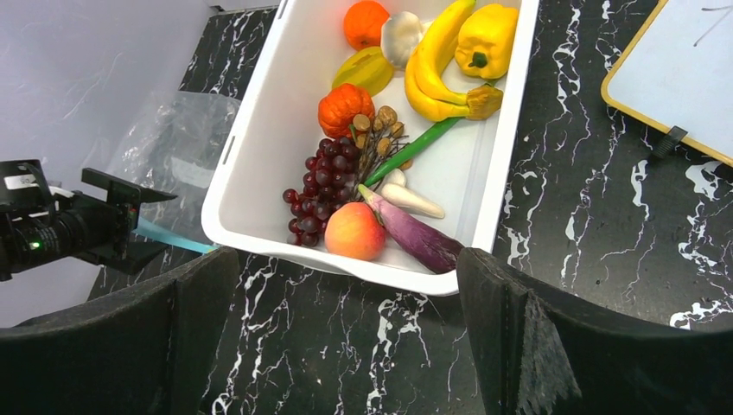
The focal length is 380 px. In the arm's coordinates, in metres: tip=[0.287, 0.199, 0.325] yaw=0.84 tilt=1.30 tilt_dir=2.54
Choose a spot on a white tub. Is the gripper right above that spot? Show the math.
White tub: pixel (459, 170)
Going straight down, the gripper lands at: (473, 324)
Gap right in the image ≈ 0.007 m (measured in the arm's xy plane; from this camera angle, the point appears left of the landing spot)
Gap up in the image ≈ 0.186 m
Image right, in the arm's axes = (cos(yaw), sin(yaw)) = (cos(0.84), sin(0.84)) = (0.667, 0.745)
Image up, in the arm's axes = (-sin(yaw), cos(yaw)) = (-0.745, 0.667)
Move = gap right · image right + gap up · image up = 0.007 · (0.667, 0.745) + 0.186 · (-0.745, 0.667) = (-0.134, 0.129) m
Goal = tip + move = (0.287, 0.199) + (-0.134, 0.129) = (0.153, 0.328) m
Length of the move = √((-0.134)² + 0.129²) = 0.186 m
Lined up (within 0.02 m)? 0.186 ≥ 0.02, so no
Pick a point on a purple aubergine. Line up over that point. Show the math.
Purple aubergine: pixel (434, 248)
Going straight down, the gripper lands at: (473, 324)
Gap right in the image ≈ -0.025 m
Gap up in the image ≈ 0.078 m
Image right, in the arm's axes = (cos(yaw), sin(yaw)) = (cos(0.84), sin(0.84)) = (0.667, 0.745)
Image up, in the arm's axes = (-sin(yaw), cos(yaw)) = (-0.745, 0.667)
Move = gap right · image right + gap up · image up = -0.025 · (0.667, 0.745) + 0.078 · (-0.745, 0.667) = (-0.075, 0.033) m
Goal = tip + move = (0.287, 0.199) + (-0.075, 0.033) = (0.212, 0.232) m
Length of the move = √((-0.075)² + 0.033²) = 0.082 m
Lined up before moving (within 0.02 m)? 0.082 ≥ 0.02, so no
